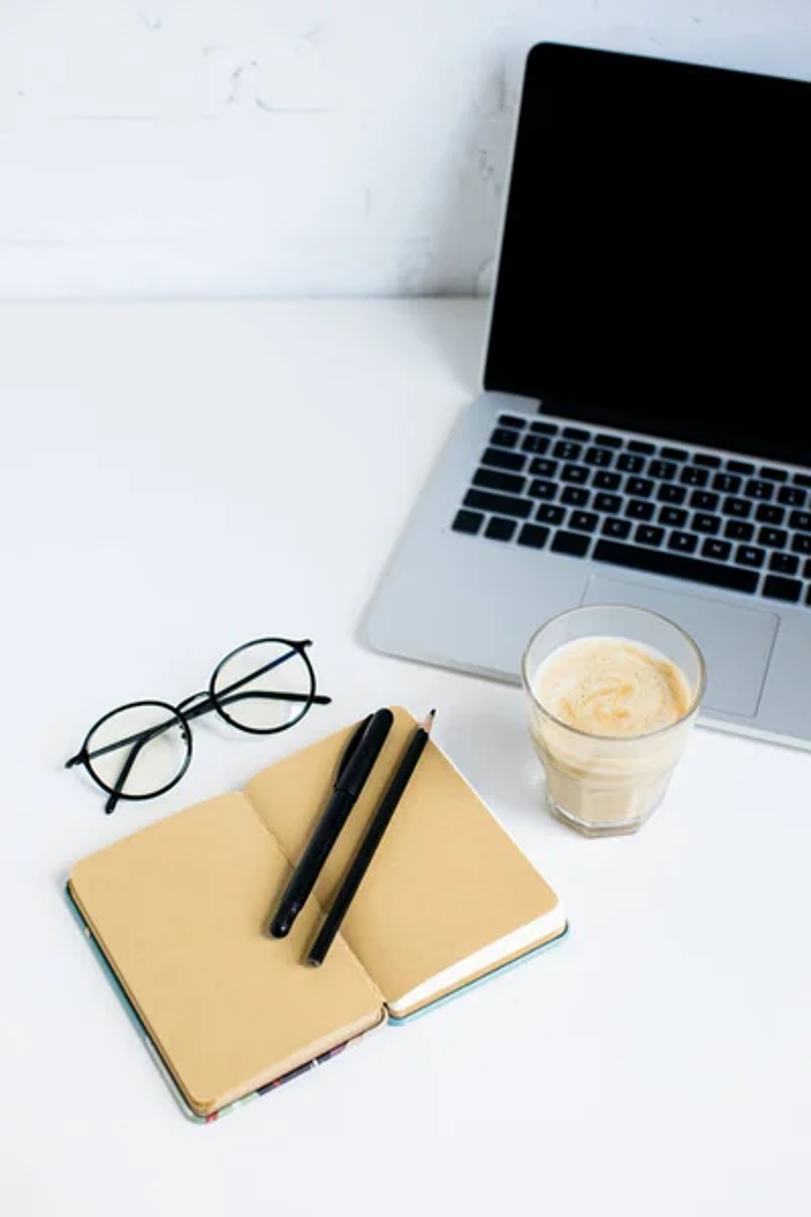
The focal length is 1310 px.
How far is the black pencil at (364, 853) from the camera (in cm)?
69.8
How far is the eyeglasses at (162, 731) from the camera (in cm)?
79.3
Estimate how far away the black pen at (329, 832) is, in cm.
71.1
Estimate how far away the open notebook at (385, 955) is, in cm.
67.8
